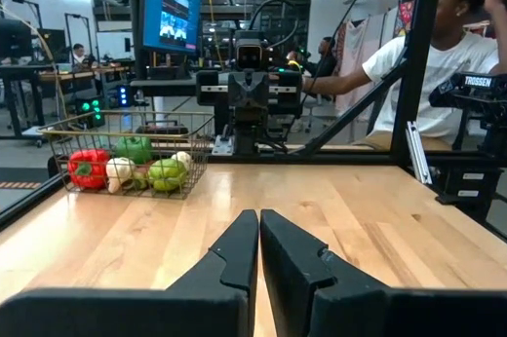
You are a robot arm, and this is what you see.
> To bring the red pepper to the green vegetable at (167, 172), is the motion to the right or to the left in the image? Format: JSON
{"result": "right"}
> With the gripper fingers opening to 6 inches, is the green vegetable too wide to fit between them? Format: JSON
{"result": false}
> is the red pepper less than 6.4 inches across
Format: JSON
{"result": true}
